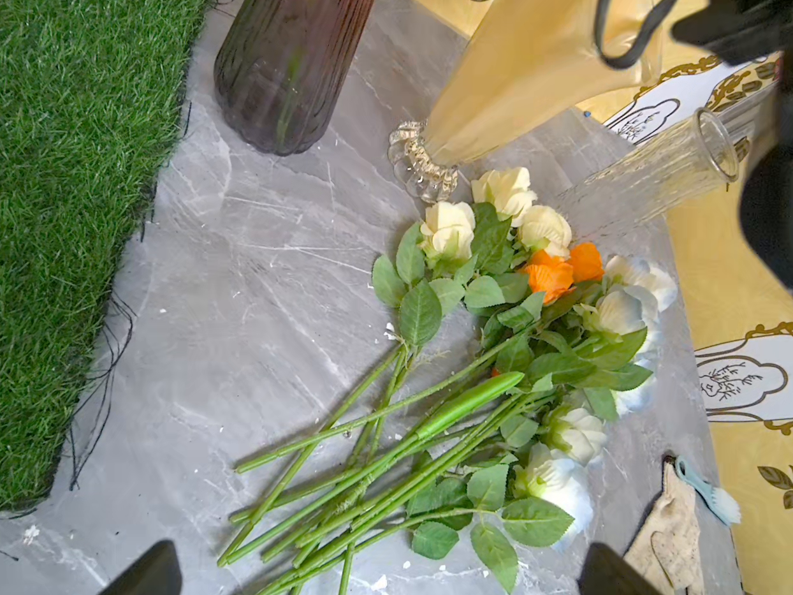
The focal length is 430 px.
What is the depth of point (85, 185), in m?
0.289
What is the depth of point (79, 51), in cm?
31.0
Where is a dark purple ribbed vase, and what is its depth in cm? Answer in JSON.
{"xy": [289, 51], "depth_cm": 30.6}
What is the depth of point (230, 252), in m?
0.345
